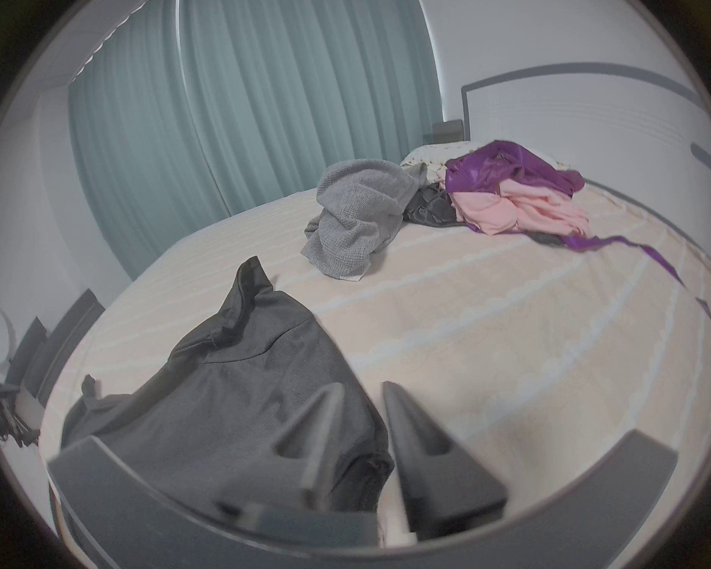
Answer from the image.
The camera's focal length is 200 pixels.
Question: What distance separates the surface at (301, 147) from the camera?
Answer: 113.0 cm.

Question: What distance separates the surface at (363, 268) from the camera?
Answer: 23.5 cm.

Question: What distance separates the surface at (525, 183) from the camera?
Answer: 21.2 cm.

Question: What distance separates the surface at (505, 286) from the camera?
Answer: 17.4 cm.

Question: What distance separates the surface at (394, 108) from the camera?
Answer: 106.4 cm.

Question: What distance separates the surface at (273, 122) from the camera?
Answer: 99.7 cm.

